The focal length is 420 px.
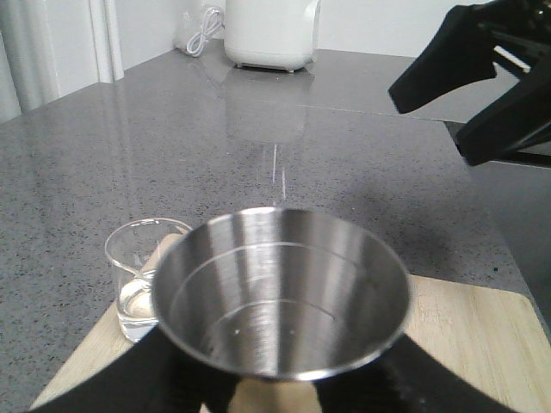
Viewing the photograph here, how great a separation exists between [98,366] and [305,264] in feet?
0.60

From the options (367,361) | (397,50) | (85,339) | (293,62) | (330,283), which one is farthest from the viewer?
(397,50)

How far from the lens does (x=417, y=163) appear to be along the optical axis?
0.56m

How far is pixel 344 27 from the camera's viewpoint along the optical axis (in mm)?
1204

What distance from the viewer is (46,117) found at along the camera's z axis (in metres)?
0.62

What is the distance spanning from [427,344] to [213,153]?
361 millimetres

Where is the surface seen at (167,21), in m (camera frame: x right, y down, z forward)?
(-0.265, -0.411, 1.044)

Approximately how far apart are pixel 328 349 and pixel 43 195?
406mm

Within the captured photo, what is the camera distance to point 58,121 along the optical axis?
61.1 cm

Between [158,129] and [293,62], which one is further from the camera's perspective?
[293,62]

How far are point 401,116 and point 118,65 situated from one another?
543mm

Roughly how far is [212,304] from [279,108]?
0.65 meters

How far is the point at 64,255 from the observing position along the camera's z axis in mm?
348

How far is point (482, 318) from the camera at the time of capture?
0.936 ft

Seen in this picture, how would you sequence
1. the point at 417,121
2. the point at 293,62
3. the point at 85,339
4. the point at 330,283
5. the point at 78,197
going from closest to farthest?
the point at 330,283 → the point at 85,339 → the point at 78,197 → the point at 417,121 → the point at 293,62

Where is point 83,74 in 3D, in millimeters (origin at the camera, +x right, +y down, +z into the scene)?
(-342, -204, 760)

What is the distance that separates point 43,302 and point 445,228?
13.86 inches

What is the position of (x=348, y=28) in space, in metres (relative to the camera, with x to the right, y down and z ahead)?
(0.204, -0.453, 1.204)

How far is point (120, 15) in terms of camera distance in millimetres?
844

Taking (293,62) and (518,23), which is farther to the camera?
(293,62)

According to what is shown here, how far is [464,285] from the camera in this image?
0.32 m

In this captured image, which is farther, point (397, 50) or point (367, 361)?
point (397, 50)

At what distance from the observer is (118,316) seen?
251 mm
